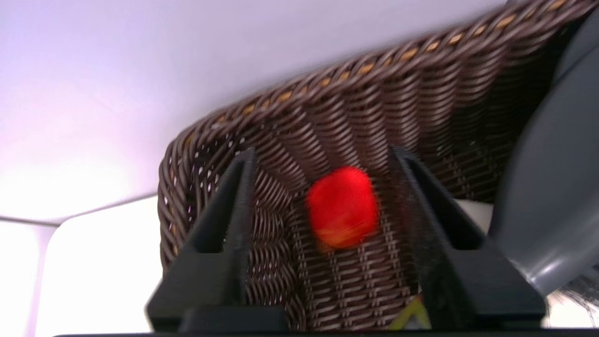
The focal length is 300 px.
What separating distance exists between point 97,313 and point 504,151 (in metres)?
0.341

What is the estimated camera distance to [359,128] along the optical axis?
175 millimetres

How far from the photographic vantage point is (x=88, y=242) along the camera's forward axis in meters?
0.282

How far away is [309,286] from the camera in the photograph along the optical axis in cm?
20.6

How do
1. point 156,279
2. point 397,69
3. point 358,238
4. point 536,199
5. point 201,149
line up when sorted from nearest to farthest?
point 536,199
point 397,69
point 201,149
point 358,238
point 156,279

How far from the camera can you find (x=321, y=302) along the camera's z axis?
0.200 m

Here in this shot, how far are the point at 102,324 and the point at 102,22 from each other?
250 mm

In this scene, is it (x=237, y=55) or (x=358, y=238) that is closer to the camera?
(x=237, y=55)

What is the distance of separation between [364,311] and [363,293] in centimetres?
1.1

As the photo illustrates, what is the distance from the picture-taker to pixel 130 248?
0.876 feet

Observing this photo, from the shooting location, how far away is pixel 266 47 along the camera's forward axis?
0.138 metres

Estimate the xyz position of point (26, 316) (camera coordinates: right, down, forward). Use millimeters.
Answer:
(-248, 137, 275)

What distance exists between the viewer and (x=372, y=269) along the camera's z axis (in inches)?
7.81

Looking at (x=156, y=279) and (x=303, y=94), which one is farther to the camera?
(x=156, y=279)

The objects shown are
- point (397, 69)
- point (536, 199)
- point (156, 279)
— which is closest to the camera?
point (536, 199)

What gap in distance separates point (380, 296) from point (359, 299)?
14 millimetres

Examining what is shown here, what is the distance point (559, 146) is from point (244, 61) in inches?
5.16

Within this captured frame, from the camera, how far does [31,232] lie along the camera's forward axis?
0.964 ft

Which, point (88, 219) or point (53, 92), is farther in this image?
point (88, 219)

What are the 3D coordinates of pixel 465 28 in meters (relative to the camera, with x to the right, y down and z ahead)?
(0.072, -0.059, 0.127)

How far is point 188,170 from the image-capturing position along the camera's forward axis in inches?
5.96

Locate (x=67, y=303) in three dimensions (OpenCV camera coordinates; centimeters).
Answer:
(-20.5, 12.2, 26.7)

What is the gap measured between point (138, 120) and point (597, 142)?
20.6 cm
